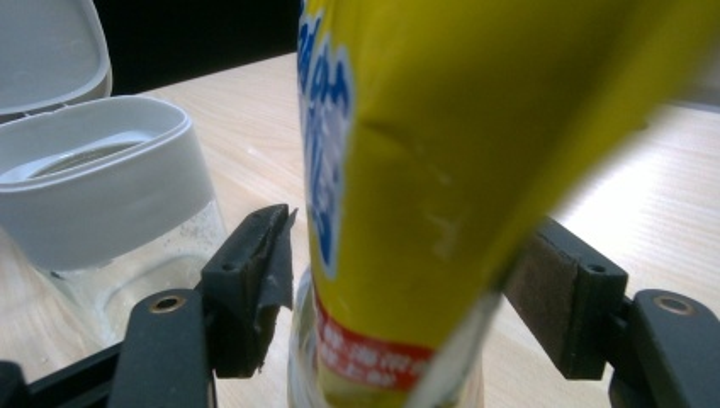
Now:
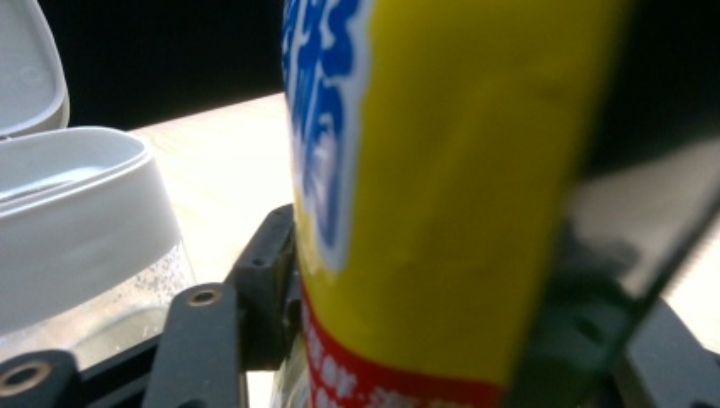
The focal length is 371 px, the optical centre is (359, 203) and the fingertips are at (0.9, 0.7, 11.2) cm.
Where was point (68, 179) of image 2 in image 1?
[117, 142]
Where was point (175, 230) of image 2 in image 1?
[210, 188]
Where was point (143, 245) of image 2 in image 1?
[186, 200]
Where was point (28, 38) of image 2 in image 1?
[76, 17]
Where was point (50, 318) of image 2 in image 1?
[115, 257]
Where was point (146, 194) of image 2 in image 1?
[188, 158]
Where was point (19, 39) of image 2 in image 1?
[68, 16]
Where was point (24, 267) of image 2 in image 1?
[100, 215]
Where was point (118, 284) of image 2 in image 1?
[167, 232]
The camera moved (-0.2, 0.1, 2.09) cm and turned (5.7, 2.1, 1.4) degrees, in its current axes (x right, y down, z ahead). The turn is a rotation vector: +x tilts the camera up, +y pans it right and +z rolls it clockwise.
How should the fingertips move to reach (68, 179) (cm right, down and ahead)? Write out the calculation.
In image 1: (117, 142)
Lens distortion: small
Without the rotation = (117, 142) rotated by (-5.7, -2.1, -1.4) degrees = (99, 185)
Parallax in x = 99 − 68 = 31 px
Pixels from centre = 99 − 359 = -260 px
Depth = (focal length × move right − pixels from centre × move ahead) / parallax = (371 × (-0.2) − (-260) × 2.09) / 31 = (-74.2 − (-543.4)) / 31 = 469.2 / 31 = 15.1 cm
Right of the camera ≈ -12.0 cm
Down from the camera ≈ -1.0 cm
Offset = (right, down, depth) − fingertips = (-12.0, -1.0, 15.1) − (0.9, 0.7, 11.2) = (-12.9, -1.7, 3.9) cm
Between the fingers? no
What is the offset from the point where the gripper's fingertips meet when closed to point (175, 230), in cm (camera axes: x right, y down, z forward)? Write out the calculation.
In image 1: (210, 188)
Lens distortion: small
Without the rotation = (210, 188) rotated by (-5.7, -2.1, -1.4) degrees = (194, 229)
Parallax in x = 194 − 175 = 19 px
Pixels from centre = 194 − 359 = -165 px
Depth = (focal length × move right − pixels from centre × move ahead) / parallax = (371 × (-0.2) − (-165) × 2.09) / 19 = (-74.2 − (-344.85)) / 19 = 270.65 / 19 = 14.2 cm
Right of the camera = (x − centre x) × depth / focal length = (175 − 359) × 14.2 / 371 = -7.0 cm
Down from the camera = (y − centre y) × depth / focal length = (230 − 203) × 14.2 / 371 = 1.0 cm
Offset = (right, down, depth) − fingertips = (-7.0, 1.0, 14.2) − (0.9, 0.7, 11.2) = (-7.9, 0.3, 3.0) cm
Between the fingers? no
